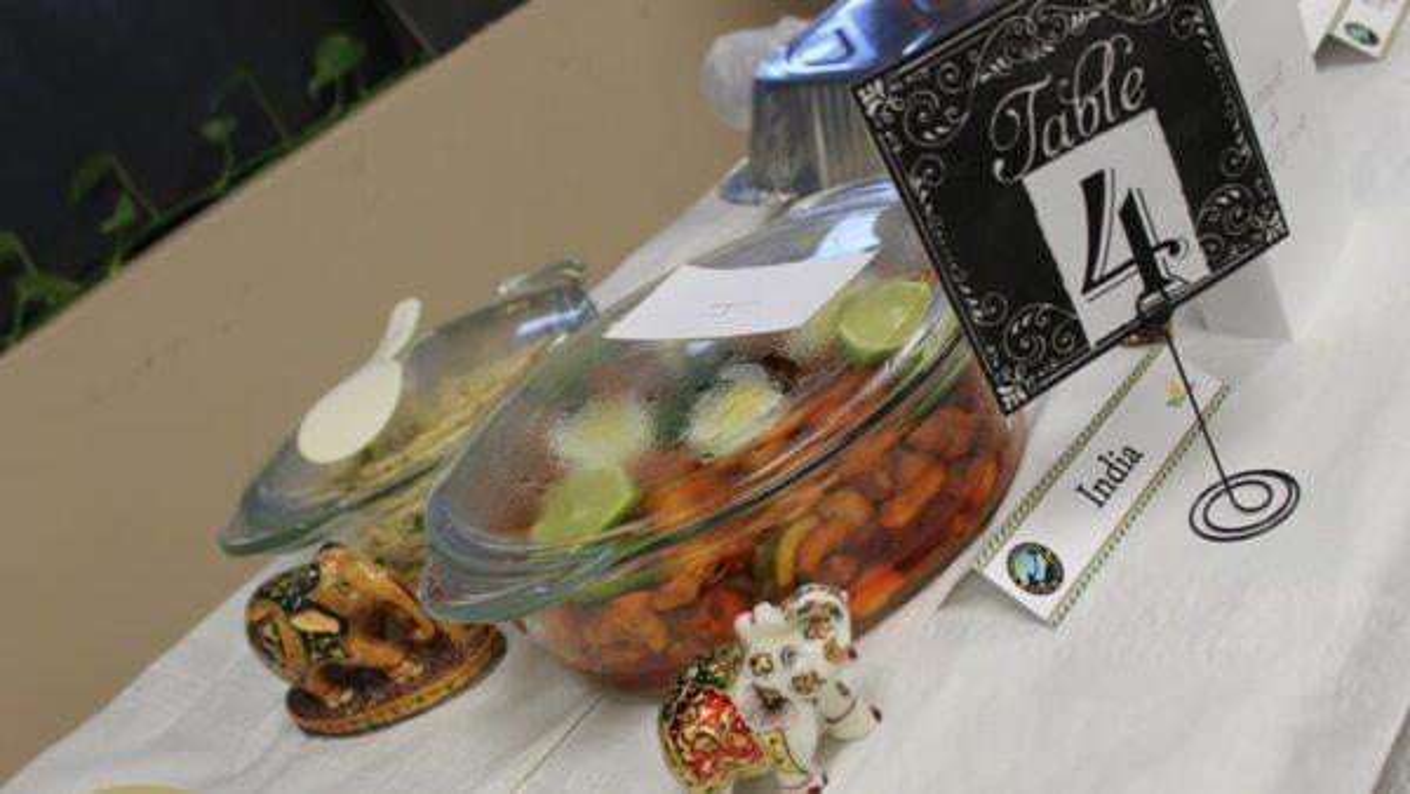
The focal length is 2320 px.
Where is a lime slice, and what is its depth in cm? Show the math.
Location: (586, 503)
Edges: (529, 534), (633, 480)
Size in pixels = √((633 − 529)² + (534 − 480)²) = 117 px
Actual size ≈ 4.9 cm
Distance = focal length × actual size ÷ size in pixels = 2320 × 4.9 ÷ 117 = 97.2 cm
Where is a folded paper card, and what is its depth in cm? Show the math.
Location: (1098, 487)
Edges: (1014, 595), (1192, 367)
Size in pixels = √((1192 − 1014)² + (595 − 367)²) = 289 px
Actual size ≈ 12.4 cm
Distance = focal length × actual size ÷ size in pixels = 2320 × 12.4 ÷ 289 = 99.5 cm
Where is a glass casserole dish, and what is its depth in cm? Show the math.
Location: (727, 463)
Edges: (421, 595), (971, 355)
Size in pixels = √((971 − 421)² + (595 − 355)²) = 600 px
Actual size ≈ 25.6 cm
Distance = focal length × actual size ÷ size in pixels = 2320 × 25.6 ÷ 600 = 99.0 cm
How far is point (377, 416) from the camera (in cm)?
116.9
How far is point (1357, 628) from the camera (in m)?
0.891
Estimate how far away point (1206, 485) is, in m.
0.987
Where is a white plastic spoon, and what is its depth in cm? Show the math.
Location: (360, 395)
Edges: (316, 461), (419, 301)
Size in pixels = √((419 − 316)² + (461 − 301)²) = 190 px
Actual size ≈ 9.7 cm
Distance = focal length × actual size ÷ size in pixels = 2320 × 9.7 ÷ 190 = 118.4 cm
